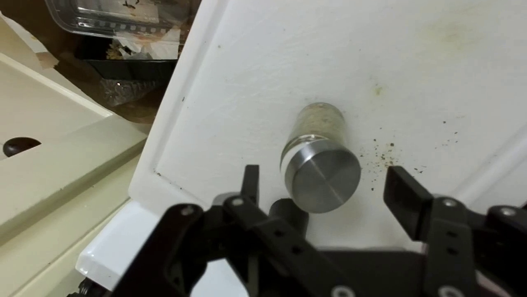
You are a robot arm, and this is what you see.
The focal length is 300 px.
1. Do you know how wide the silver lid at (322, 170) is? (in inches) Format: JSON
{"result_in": 1.7}
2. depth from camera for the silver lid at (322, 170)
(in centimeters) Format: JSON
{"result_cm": 17.1}
